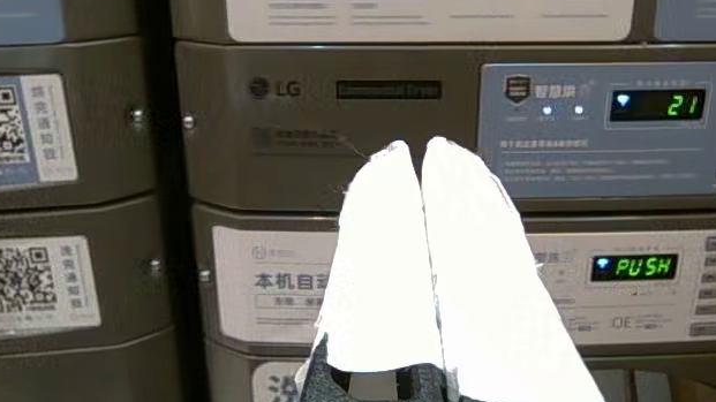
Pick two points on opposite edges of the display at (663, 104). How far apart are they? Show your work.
Real size ≈ 7.0 cm
Endpoints: (610, 106), (704, 104)
Apparent size = √((704 - 610)² + (106 - 104)²) = 94 px
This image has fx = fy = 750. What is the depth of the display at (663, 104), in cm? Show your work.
Distance from the camera = focal length × real size / apparent size = 750 × 7.0 / 94 = 55.9 cm
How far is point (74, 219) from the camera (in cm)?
59.4
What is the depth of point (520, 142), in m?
0.547
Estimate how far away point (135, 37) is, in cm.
56.9
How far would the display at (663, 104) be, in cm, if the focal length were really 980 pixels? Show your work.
Distance from the camera = focal length × real size / apparent size = 980 × 7.0 / 94 = 73.0 cm
